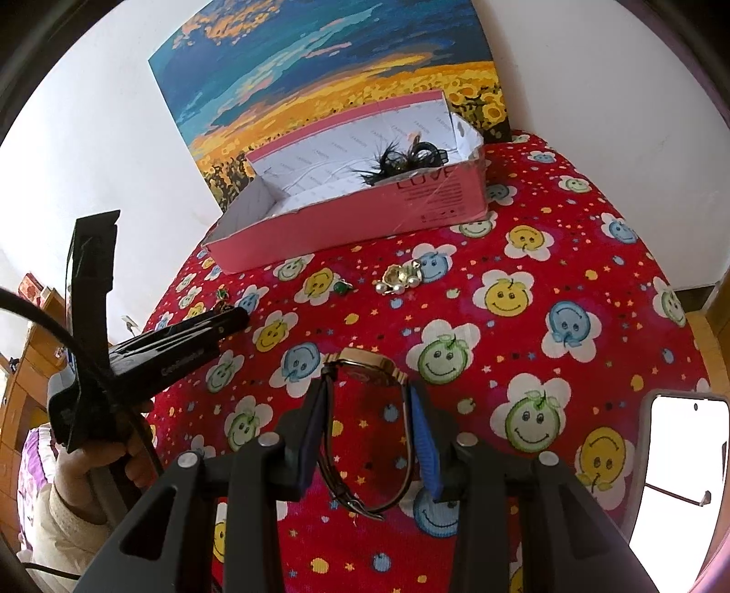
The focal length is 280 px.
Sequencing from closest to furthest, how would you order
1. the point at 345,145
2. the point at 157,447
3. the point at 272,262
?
the point at 157,447, the point at 272,262, the point at 345,145

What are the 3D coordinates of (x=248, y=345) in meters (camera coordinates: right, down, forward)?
(-0.090, 0.022, 0.200)

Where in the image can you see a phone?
(675, 456)

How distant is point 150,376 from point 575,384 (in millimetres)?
209

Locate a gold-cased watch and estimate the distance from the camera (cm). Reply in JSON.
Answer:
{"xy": [365, 365], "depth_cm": 11.2}

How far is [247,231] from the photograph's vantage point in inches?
8.90

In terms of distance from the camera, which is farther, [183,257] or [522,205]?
[183,257]

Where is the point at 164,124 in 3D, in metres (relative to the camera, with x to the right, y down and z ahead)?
(-0.398, -0.380, 0.343)

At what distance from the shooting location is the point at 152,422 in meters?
0.19

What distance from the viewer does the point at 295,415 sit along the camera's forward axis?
3.41 inches

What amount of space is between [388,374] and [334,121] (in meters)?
0.31

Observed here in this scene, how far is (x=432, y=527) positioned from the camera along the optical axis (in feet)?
0.29

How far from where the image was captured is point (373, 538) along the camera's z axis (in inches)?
3.65

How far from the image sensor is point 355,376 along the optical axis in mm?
126

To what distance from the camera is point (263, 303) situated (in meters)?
0.23

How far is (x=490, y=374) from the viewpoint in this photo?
0.407 feet

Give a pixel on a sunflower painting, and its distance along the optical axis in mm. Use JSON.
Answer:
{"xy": [329, 82], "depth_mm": 269}

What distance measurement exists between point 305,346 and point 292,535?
0.381 feet

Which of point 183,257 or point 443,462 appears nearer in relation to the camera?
point 443,462

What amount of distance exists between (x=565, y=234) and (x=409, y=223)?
0.12 m
